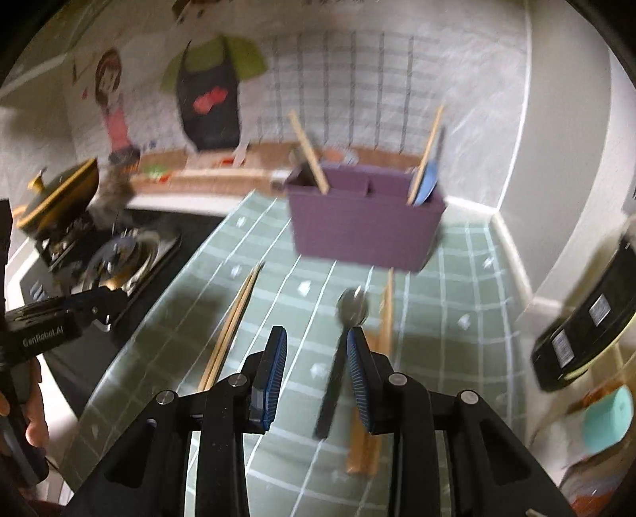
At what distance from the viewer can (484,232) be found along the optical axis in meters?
0.325

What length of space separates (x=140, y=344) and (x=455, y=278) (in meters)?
0.416

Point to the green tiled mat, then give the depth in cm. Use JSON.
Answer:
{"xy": [278, 286], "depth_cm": 30.1}

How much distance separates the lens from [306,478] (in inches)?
5.77

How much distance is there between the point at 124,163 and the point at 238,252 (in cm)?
58.2

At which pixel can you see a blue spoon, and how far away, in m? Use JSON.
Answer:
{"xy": [427, 181], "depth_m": 0.274}

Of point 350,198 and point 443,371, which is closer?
point 443,371

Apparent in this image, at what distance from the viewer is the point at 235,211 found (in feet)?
1.329

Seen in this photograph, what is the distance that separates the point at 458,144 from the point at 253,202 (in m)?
0.364

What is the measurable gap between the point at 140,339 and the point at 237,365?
13.9 centimetres

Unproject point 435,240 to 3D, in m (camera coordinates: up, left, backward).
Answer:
(0.046, -0.186, -0.352)

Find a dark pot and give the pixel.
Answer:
(60, 195)

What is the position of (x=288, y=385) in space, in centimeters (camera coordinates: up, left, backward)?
(-10.9, 2.6, -21.2)

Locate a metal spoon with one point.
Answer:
(346, 326)

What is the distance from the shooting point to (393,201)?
0.813 feet

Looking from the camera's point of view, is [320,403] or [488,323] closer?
[320,403]

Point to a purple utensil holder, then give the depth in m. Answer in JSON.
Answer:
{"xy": [364, 221], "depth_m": 0.273}

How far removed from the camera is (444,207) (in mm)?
238

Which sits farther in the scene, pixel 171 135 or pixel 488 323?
pixel 171 135

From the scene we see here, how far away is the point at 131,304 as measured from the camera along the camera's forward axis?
276 millimetres

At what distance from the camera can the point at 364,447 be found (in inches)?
6.41

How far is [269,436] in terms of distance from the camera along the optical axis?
0.175 m
